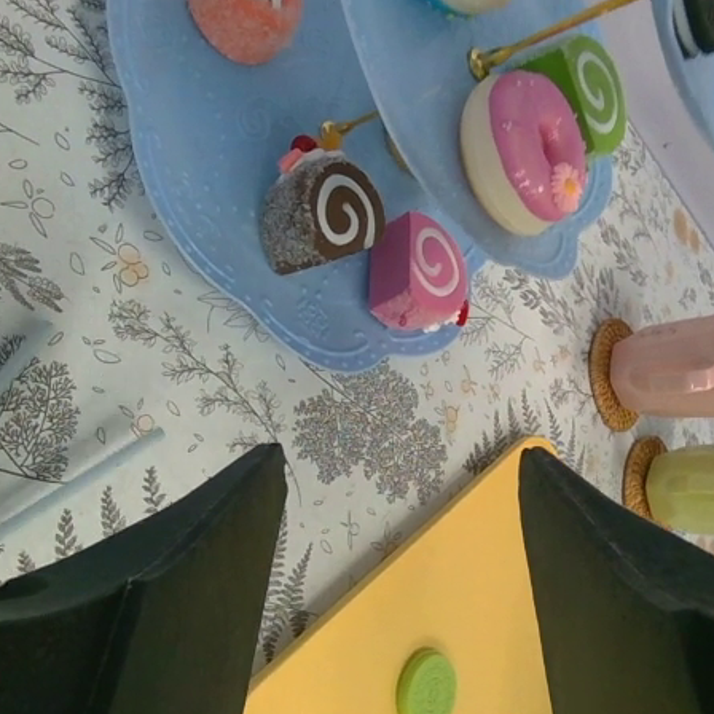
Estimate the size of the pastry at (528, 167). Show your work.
Actual size ≈ 6.4 cm
Edge pixels: (492, 75), (551, 223)
Apparent size = sqrt((551 - 492)^2 + (223 - 75)^2) = 159 px
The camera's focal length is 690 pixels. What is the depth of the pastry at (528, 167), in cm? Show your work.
Distance = focal length * actual size / apparent size = 690 * 6.4 / 159 = 27.8 cm
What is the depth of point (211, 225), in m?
0.31
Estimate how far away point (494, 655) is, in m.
0.45
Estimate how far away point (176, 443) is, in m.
0.30
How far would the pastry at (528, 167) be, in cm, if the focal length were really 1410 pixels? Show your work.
Distance = focal length * actual size / apparent size = 1410 * 6.4 / 159 = 56.8 cm
